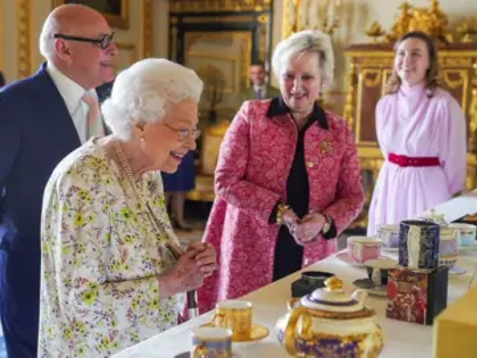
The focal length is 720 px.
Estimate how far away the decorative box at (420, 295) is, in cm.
158.3
